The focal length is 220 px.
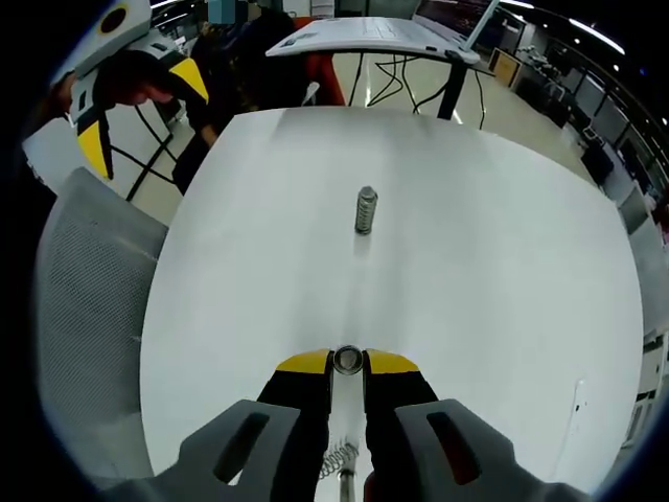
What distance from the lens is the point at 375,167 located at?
0.828 ft

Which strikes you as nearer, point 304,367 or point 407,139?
point 304,367

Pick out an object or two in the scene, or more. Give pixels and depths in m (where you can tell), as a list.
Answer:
- small metal pin [347, 361]: 0.115 m
- grey mesh chair [85, 346]

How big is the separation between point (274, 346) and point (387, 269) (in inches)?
4.82

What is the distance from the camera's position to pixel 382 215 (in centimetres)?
22.4

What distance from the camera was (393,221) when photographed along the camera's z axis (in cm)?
22.1

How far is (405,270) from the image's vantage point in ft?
0.657

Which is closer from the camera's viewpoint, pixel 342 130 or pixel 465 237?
pixel 465 237

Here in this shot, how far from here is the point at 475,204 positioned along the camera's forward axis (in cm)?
23.4

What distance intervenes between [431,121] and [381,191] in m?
0.202

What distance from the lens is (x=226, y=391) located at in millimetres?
152

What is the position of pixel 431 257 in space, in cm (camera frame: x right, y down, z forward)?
(8.6, 0.2, 20.5)

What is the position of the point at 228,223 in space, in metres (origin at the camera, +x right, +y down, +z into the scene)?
(-0.128, -0.036, 0.222)

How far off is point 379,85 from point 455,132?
229.0 centimetres

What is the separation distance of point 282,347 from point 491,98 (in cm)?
366.6

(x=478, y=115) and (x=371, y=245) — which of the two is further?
(x=478, y=115)

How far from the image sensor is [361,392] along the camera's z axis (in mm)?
157

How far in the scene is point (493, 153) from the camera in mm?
282
